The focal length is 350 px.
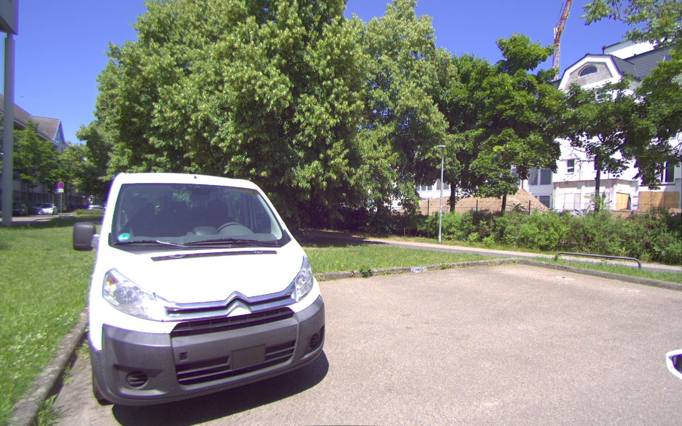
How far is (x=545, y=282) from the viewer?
7.92 meters

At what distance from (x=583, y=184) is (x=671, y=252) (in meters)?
35.7

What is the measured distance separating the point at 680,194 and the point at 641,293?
4249 cm

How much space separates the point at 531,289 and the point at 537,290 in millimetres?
185

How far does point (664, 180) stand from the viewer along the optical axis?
1508 inches

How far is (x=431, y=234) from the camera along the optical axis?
19072 millimetres

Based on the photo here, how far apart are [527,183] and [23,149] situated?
70213 millimetres

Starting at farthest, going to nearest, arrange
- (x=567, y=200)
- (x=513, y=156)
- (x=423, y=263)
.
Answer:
(x=567, y=200), (x=513, y=156), (x=423, y=263)

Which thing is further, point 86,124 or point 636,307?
point 86,124

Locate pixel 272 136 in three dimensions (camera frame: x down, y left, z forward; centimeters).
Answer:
(-272, 251, 1247)

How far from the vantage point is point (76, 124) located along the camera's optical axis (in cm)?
3258

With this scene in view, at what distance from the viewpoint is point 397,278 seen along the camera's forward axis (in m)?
8.20

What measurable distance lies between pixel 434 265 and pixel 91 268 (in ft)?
25.8

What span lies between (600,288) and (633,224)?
25.6 ft

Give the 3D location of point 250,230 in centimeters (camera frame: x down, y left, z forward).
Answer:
(20, 129, 487)

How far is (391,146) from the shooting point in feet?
68.0

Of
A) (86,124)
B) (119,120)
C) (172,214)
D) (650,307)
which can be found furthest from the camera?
(86,124)

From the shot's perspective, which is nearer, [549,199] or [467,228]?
[467,228]

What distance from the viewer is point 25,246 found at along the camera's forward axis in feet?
31.8

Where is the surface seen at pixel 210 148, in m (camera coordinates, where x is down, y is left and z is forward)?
(-2.57, 5.31, 14.00)

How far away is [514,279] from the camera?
8.22 meters

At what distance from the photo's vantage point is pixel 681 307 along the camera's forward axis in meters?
6.04

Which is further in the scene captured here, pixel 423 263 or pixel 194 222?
pixel 423 263
